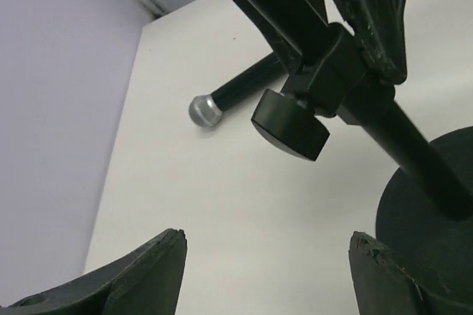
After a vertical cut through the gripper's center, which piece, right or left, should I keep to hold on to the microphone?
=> Left
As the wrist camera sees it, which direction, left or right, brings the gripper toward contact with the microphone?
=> Left
